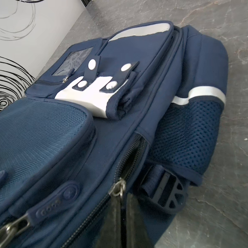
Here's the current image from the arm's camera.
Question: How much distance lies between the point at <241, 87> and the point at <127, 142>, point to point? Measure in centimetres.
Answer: 18.1 centimetres

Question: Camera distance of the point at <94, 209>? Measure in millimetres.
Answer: 93 millimetres

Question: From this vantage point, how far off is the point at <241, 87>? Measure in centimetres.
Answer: 18.5 centimetres

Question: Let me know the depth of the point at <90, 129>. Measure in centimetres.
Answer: 12.2 centimetres

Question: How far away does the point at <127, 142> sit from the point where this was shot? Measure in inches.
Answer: 4.4 inches

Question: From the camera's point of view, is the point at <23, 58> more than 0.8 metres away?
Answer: no

